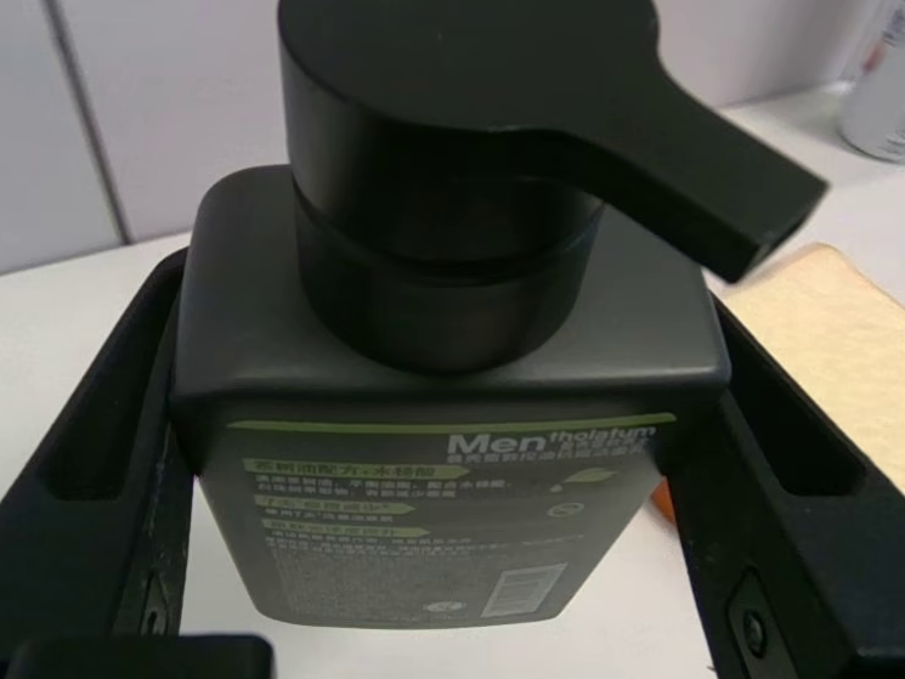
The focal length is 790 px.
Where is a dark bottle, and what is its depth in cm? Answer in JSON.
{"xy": [451, 366], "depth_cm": 8.5}
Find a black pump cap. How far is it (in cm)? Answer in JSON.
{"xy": [488, 107], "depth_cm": 6.2}
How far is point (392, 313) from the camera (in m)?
0.08
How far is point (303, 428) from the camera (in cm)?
9.1
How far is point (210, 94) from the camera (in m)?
0.33
